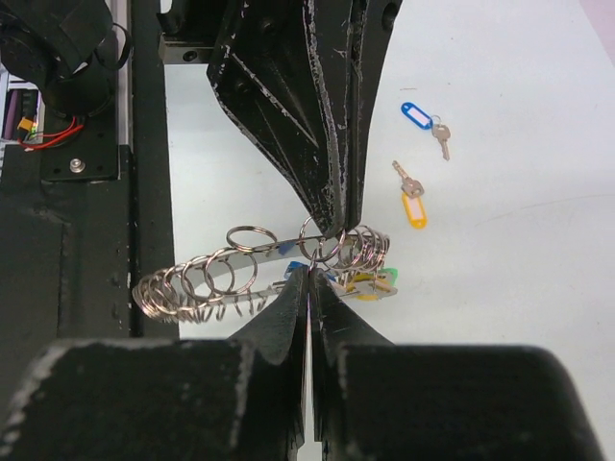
Input: What depth would a depth sensor at the camera report for the point at (516,195)?
Output: about 47.6 cm
Input: Give me the depth of the point at (520,25).
Output: about 59.5 cm
Input: Compared with the point at (98,250), is the point at (251,327) closer to the camera? (yes/no)
Output: yes
Input: the depth at the point at (544,311)?
Output: about 42.6 cm
